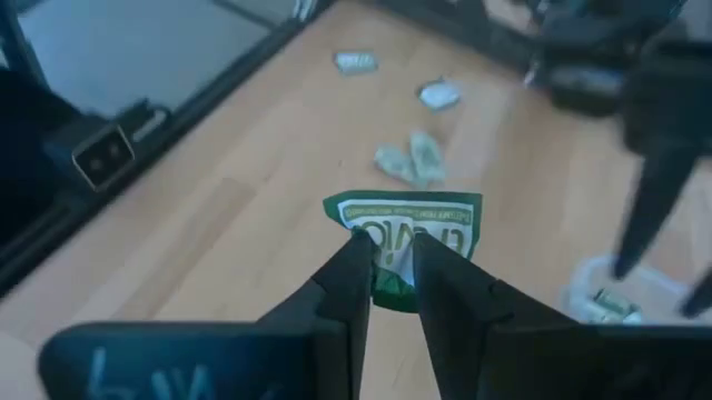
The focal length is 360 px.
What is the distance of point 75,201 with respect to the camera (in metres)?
0.286

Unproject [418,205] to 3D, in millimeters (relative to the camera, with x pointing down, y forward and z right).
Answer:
(2, 108, 18)

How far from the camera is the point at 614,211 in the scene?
1.322 feet

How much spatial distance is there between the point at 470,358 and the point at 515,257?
0.306 m

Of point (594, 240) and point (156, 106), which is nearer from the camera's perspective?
point (156, 106)

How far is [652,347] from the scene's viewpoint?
0.114 ft

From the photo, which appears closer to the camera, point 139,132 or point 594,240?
point 139,132

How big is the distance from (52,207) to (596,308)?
0.461m

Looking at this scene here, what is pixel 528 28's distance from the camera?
54.2 cm

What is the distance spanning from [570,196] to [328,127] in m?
0.279

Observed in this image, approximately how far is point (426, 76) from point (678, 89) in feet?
1.178

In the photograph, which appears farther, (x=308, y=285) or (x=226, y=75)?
(x=226, y=75)

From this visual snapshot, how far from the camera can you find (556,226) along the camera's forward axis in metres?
0.376

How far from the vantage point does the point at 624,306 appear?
1.063 feet

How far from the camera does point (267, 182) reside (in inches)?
13.28

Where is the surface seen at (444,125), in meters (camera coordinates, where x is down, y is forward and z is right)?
(-0.087, 0.426, 0.103)

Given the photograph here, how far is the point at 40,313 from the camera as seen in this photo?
0.808 feet

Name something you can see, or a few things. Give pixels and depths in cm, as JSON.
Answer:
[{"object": "green-and-white packet", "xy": [406, 222], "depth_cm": 10.6}]
